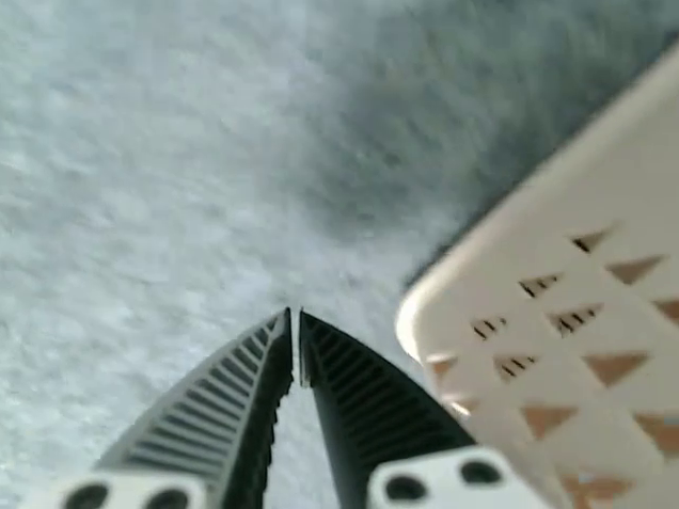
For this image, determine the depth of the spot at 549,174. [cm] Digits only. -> 13.5
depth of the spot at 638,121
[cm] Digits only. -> 12.5
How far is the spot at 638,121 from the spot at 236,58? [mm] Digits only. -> 105
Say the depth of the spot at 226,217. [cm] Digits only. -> 14.5
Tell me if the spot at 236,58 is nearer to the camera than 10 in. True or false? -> true
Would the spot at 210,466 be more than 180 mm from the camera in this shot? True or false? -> false
